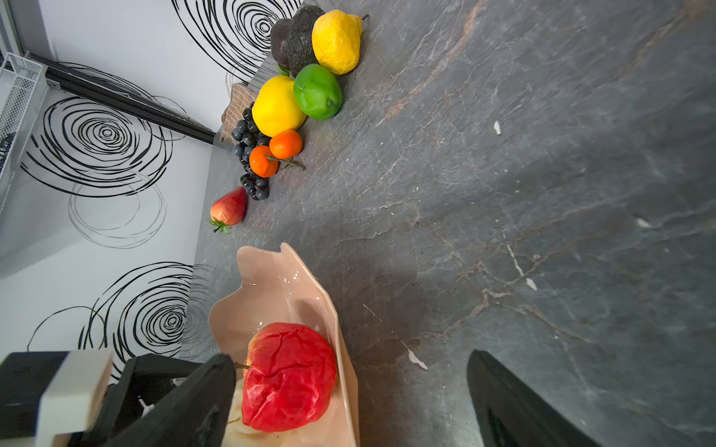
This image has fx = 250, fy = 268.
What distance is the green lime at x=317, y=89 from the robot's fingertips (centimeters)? 25.0 cm
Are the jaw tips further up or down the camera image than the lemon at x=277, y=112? down
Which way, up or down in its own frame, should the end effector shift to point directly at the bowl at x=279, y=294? down
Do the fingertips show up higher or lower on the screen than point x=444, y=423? higher
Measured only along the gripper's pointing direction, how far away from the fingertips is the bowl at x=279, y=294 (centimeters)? 14.6 cm
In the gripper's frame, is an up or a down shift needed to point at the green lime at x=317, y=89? up
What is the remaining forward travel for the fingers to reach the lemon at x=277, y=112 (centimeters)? 28.5 cm
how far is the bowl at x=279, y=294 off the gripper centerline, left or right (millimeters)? 72 mm to the left
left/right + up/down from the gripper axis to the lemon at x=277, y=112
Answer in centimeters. 8.9 cm to the left; 6.0 cm up
